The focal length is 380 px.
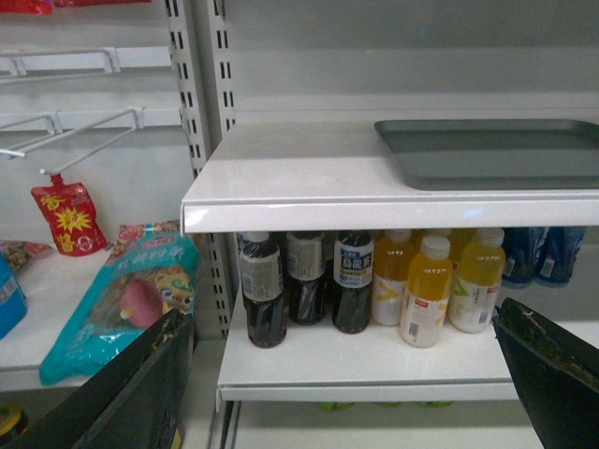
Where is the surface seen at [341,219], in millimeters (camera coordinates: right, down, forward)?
(37, -13, 408)

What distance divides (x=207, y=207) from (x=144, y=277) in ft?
0.93

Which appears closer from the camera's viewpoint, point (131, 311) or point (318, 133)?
point (131, 311)

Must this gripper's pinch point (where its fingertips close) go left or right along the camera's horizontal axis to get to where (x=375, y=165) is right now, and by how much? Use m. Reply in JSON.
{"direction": "right", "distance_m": 0.083}

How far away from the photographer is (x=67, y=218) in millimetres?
731

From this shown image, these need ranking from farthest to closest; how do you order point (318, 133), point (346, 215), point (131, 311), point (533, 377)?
1. point (318, 133)
2. point (131, 311)
3. point (346, 215)
4. point (533, 377)

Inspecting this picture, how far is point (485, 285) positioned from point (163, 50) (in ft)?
2.13

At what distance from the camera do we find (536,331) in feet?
0.28

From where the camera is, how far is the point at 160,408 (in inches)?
3.35

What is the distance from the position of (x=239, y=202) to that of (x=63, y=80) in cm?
48.0

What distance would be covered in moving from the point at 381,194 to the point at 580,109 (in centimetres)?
55.2

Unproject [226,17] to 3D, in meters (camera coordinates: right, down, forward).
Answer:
(-0.134, -0.358, 0.626)

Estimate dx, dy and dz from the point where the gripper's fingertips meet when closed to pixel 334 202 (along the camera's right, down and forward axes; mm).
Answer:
(22, -55, 314)

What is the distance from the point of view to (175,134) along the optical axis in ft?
2.36

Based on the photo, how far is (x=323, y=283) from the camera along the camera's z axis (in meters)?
0.63

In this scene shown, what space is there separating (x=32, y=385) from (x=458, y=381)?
61.3cm

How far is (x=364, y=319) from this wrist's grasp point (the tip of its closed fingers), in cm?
56.0

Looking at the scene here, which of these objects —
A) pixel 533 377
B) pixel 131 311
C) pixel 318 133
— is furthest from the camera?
pixel 318 133

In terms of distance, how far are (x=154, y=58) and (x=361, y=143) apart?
378mm

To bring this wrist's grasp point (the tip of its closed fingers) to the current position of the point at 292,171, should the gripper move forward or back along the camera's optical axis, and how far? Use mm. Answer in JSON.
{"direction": "forward", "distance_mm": 388}

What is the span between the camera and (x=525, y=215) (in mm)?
409

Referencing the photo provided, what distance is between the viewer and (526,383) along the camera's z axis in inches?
3.51

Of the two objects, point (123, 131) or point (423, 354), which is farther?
point (123, 131)

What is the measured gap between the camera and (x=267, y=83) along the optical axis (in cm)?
68.1

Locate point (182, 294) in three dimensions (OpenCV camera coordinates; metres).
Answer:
(-0.198, 0.100, 0.601)

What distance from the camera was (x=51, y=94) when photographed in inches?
25.97
